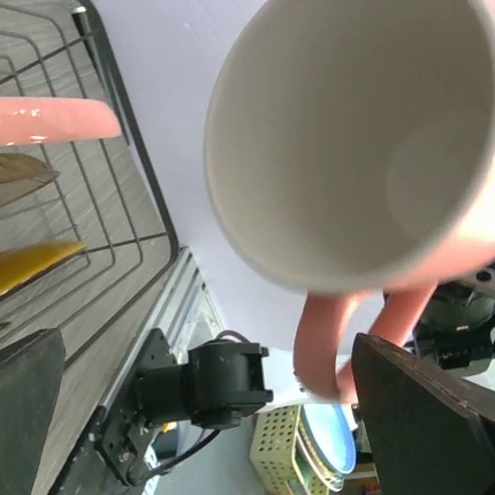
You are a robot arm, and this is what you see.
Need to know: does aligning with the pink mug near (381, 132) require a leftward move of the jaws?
No.
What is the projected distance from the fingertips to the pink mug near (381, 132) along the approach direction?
~4.8 cm.
